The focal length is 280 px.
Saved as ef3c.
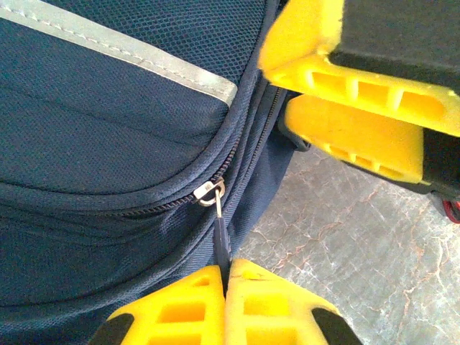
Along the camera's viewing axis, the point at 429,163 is 11 cm out.
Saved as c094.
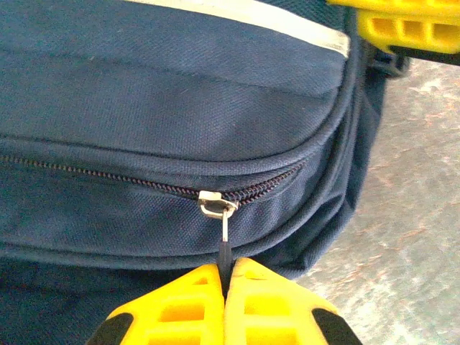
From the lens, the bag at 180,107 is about 11 cm away.
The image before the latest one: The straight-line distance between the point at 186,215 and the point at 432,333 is 26 cm.
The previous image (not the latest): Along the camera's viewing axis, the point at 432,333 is 25 cm out.
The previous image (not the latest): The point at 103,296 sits 13 cm from the camera.
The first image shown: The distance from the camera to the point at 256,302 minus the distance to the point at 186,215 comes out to -7 cm.
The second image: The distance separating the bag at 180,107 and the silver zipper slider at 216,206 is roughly 4 cm.
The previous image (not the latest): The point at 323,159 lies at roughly 27 cm from the camera.
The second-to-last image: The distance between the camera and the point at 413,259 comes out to 27 cm.
